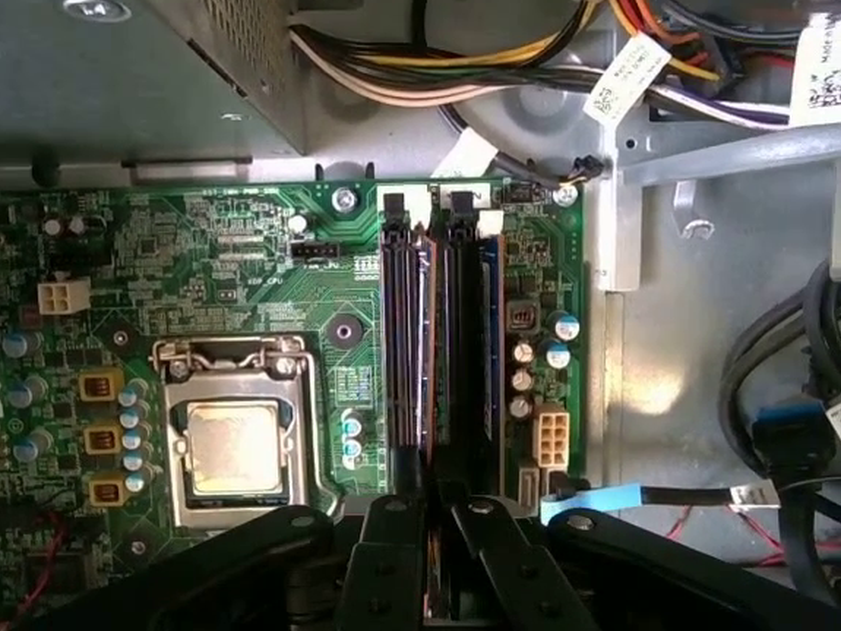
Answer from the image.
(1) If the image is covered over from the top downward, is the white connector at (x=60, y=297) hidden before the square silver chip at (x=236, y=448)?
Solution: yes
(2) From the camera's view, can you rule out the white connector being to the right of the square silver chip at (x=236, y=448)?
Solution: yes
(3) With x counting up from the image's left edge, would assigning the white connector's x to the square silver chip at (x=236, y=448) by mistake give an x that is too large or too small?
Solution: too small
